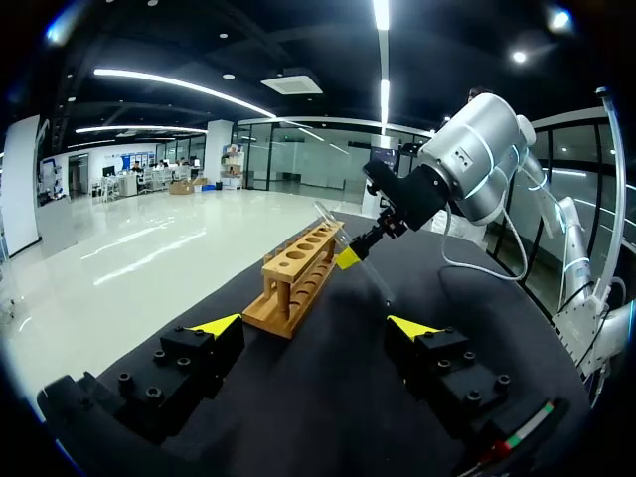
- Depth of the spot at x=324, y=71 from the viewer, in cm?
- 271 cm
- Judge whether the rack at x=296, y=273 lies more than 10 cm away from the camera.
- yes
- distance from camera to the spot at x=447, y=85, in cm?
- 222 cm
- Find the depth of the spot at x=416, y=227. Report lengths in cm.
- 26 cm
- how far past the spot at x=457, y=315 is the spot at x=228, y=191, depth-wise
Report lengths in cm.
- 544 cm
